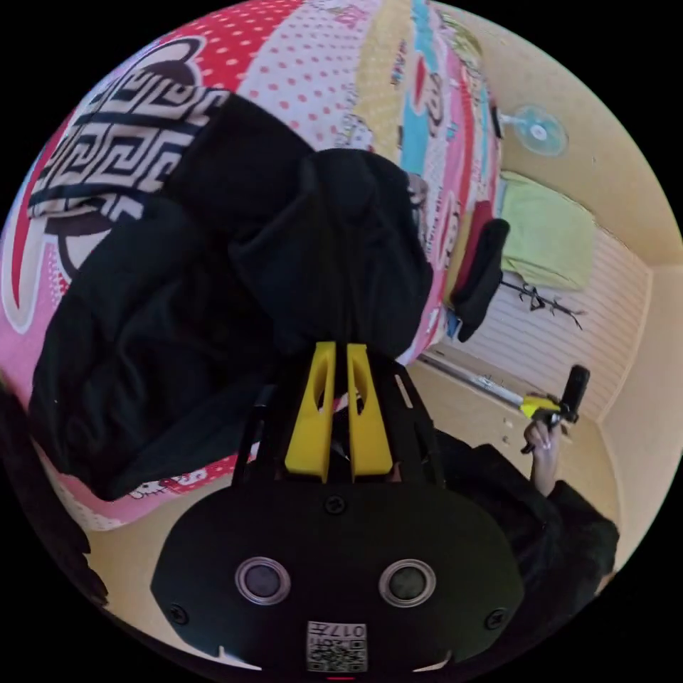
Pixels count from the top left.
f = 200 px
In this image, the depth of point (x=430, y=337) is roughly 0.560 metres.
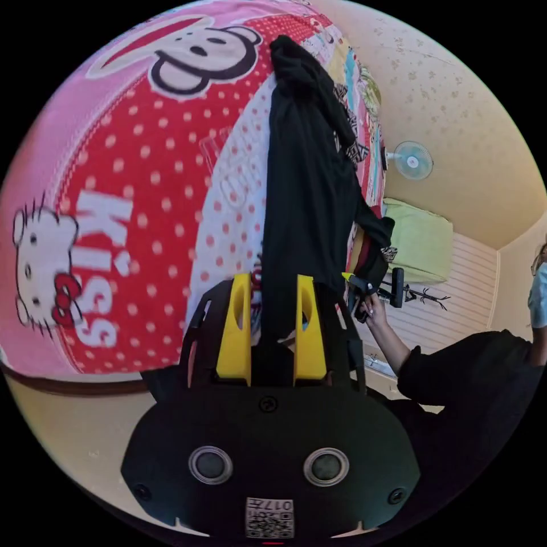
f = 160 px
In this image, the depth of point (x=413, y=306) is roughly 1.535 metres.
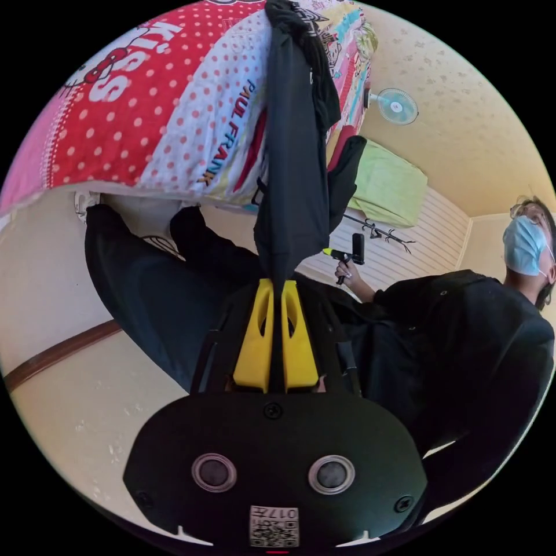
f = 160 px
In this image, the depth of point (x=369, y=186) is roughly 1.464 metres.
